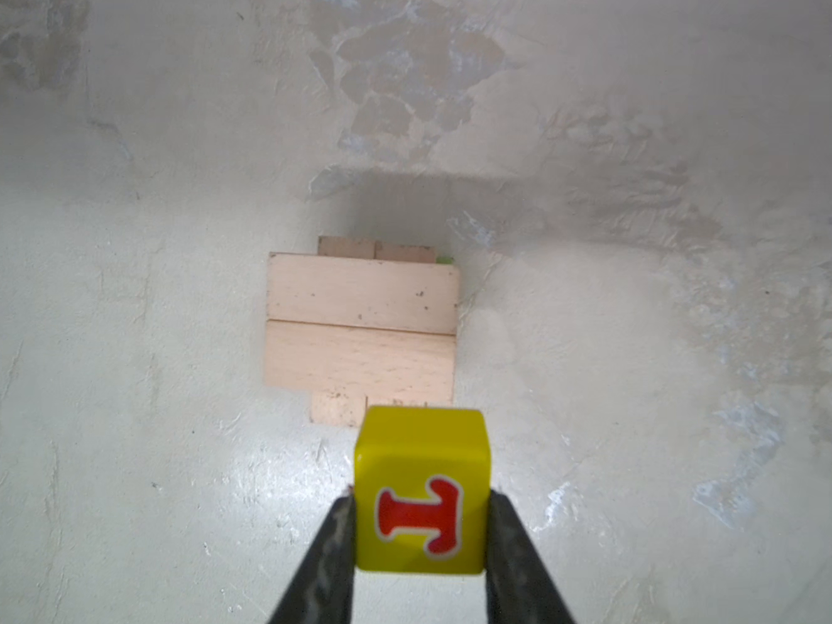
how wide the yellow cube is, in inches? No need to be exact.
1
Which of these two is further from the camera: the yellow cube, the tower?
tower
